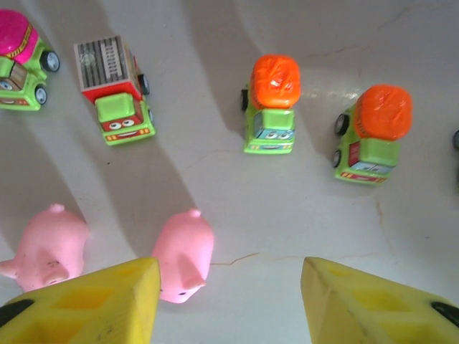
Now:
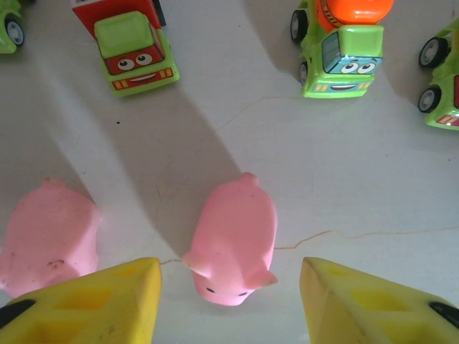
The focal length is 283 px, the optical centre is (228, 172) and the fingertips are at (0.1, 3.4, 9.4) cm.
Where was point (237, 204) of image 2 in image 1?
[183, 229]
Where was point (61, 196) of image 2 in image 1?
[62, 215]
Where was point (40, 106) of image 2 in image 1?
[53, 148]
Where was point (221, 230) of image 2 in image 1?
[170, 247]
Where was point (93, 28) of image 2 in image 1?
[94, 102]
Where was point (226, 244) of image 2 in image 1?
[172, 257]
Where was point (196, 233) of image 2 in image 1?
[154, 248]
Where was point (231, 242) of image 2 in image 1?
[176, 255]
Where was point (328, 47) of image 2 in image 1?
[257, 121]
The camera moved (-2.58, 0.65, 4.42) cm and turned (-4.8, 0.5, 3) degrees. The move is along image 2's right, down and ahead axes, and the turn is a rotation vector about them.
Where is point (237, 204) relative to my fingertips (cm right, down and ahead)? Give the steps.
Same point in image 1: (183, 229)
Lens distortion: small
Without the rotation = (183, 229) rotated by (4.8, -0.5, -3) degrees = (183, 207)
Disparity in x = 183 - 237 = -54 px
Pixels from centre = 183 - 228 = -45 px
Depth = (focal length · move right - pixels from centre · move ahead) / disparity = (283 · (-2.58) - (-45) · 4.42) / (-54) = (-730.14 - (-198.9)) / (-54) = -531.24 / (-54) = 9.8 cm
Right of the camera = (x - centre x) · depth / focal length = (237 - 228) · 9.8 / 283 = 0.3 cm
Down from the camera = (y - centre y) · depth / focal length = (204 - 172) · 9.8 / 283 = 1.1 cm
Offset = (right, down, depth) - fingertips = (0.3, 1.1, 9.8) - (0.1, 3.4, 9.4) = (0.2, -2.3, 0.4) cm
Between the fingers? maybe
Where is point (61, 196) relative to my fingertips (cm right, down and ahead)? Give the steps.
Same point in image 1: (62, 215)
Lens distortion: small
Without the rotation = (62, 215) rotated by (4.8, -0.5, -3) degrees = (62, 200)
Disparity in y = 200 - 196 = 4 px, too small to triangulate
Depth ≈ 10.1 cm
Right of the camera = (x - centre x) · depth / focal length = (61 - 228) · 10.1 / 283 = -6.0 cm
Down from the camera = (y - centre y) · depth / focal length = (196 - 172) · 10.1 / 283 = 0.9 cm
Offset = (right, down, depth) - fingertips = (-6.0, 0.9, 10.1) - (0.1, 3.4, 9.4) = (-6.1, -2.5, 0.7) cm
Between the fingers? no
